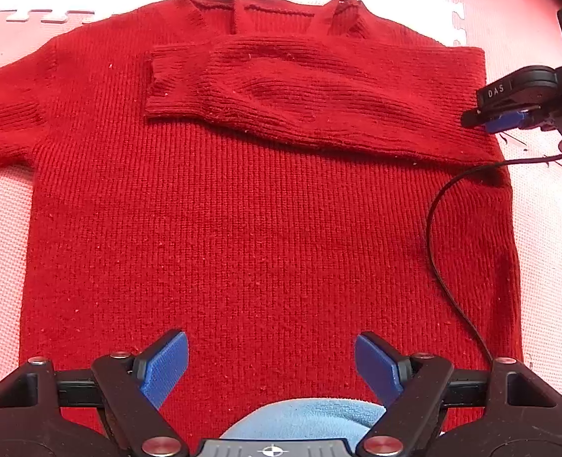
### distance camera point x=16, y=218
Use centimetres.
It's about 30.9 cm away.

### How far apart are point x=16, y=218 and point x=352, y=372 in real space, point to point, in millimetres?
Looks like 354 mm.

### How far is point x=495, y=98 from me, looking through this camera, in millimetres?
Approximately 251 mm.

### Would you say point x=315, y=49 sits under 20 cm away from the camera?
no

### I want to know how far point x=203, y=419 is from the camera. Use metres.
Roughly 0.276 m from the viewpoint.

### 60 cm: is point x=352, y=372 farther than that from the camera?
no

